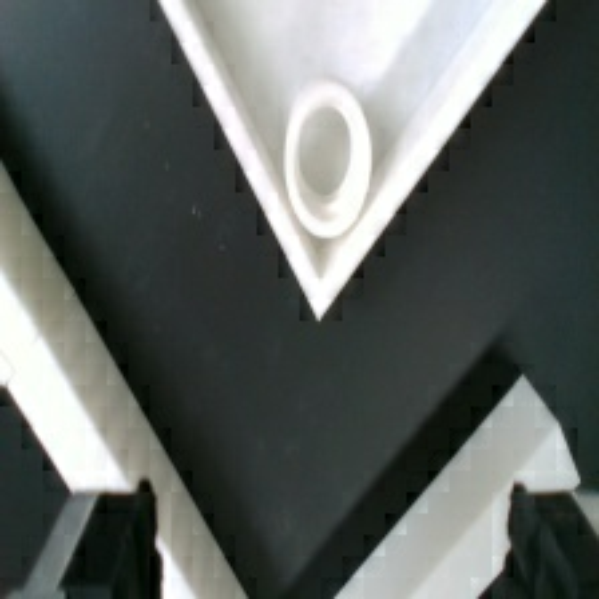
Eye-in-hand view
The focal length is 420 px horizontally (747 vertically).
Query: What is the distance between the camera and the round socket @ (327, 153) in cm? Digits only.
Result: 18.0
Query: Tell me the distance from the viewpoint to point (116, 332). Give it in cm. Digits only.
Result: 19.4
Query: How far is point (60, 223) from me, looking through this camera in cm? Digits only.
Result: 18.5
Query: Depth to point (568, 466), please. Give it in cm. Digits only.
Result: 18.4
